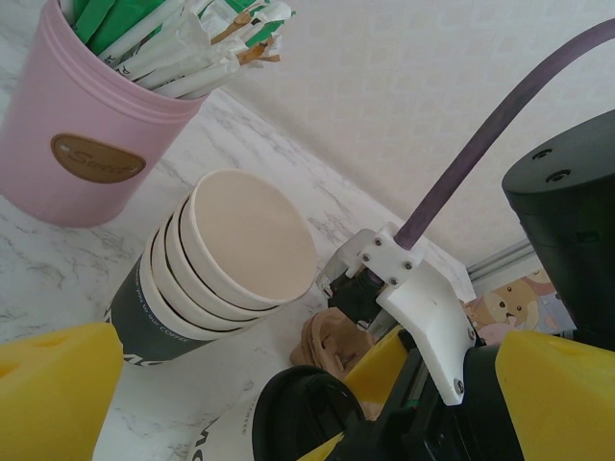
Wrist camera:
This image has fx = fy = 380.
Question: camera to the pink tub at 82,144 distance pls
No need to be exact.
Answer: The depth is 24 cm.

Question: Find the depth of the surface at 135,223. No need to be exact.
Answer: It's roughly 35 cm from the lens.

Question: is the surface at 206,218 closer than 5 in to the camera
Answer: No

